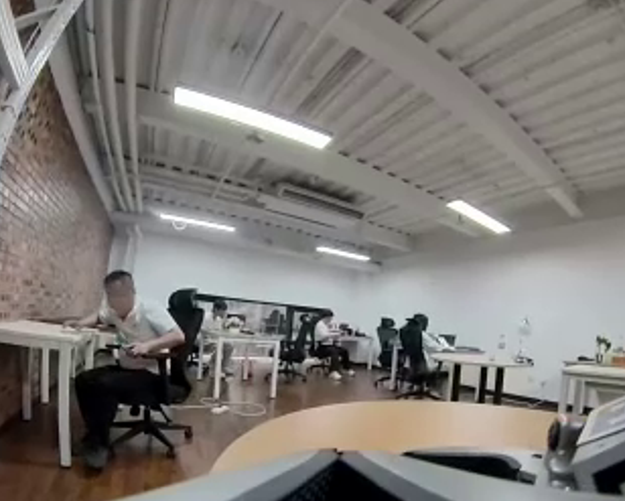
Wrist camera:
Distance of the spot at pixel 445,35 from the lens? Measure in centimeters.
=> I'd say 176.6 cm.
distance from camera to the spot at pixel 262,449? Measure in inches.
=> Approximately 16.5 in.
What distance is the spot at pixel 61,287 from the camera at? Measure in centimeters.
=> 247.2 cm, roughly.
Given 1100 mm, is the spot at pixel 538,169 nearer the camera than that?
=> No.
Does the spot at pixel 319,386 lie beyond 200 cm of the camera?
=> Yes.
